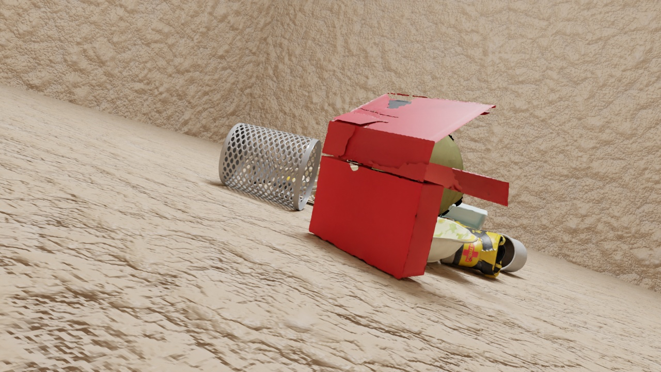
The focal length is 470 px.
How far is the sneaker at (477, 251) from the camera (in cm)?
98.6
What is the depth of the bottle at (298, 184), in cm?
131.4
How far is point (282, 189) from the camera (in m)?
1.123
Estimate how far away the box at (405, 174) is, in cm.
69.0
